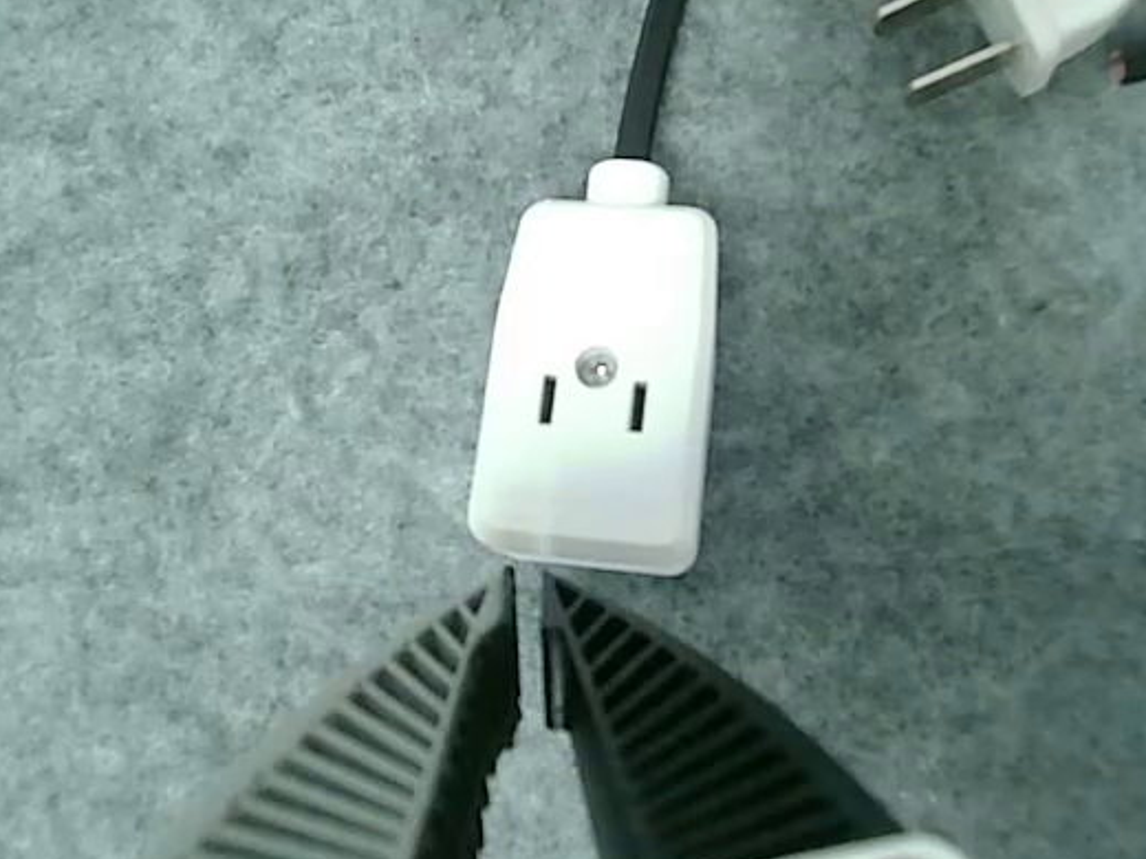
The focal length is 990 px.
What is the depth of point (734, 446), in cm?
14.8
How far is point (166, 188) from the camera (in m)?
0.163
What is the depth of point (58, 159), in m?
0.166
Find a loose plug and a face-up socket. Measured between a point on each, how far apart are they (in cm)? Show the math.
Loose plug: at (1023, 3), depth: about 13.5 cm
Face-up socket: at (593, 417), depth: about 12.9 cm
Difference in the image plane: about 8.1 cm
Depth difference = 13.5 - 12.9 = 0.6 cm
Total distance = sqrt(difference in the image plane^2 + depth difference^2) = sqrt(8.1^2 + 0.6^2) = 8.1 cm
